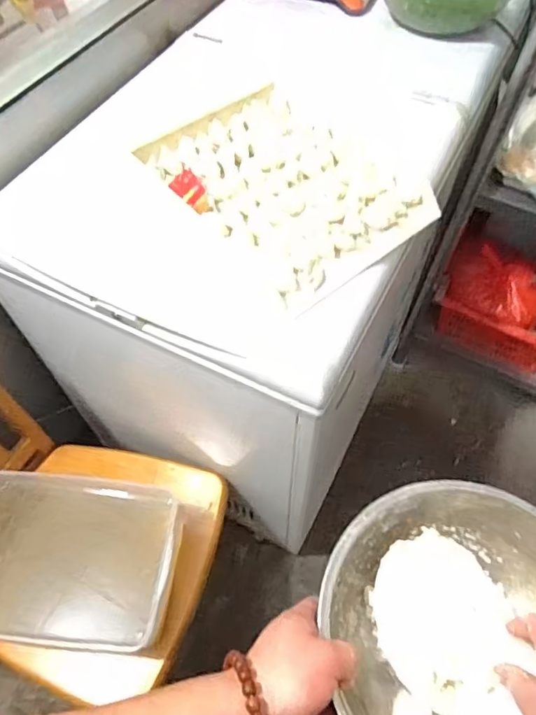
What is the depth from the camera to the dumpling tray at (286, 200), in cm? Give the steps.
Edges: (215, 109), (366, 270)
Real size across the view ~ 32.2 cm
Size in the image = sqrt((366 - 215)**2 + (270 - 109)**2) = 221 px
Focal length ~ 520 px
Distance = focal length * real size / size in the image = 520 * 32.2 / 221 = 75.8 cm
